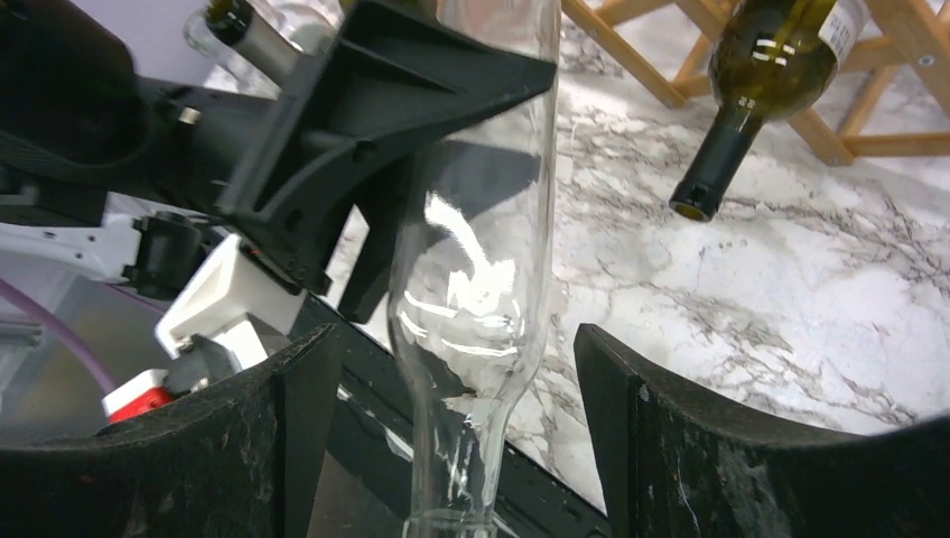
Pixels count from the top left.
To look directly at the bottle at [786, 42], should a person facing the camera head-on turn right or left?
left
After a horizontal flip of this photo, the gripper would be on which side of the bottle at [786, 42]: right or left?
right
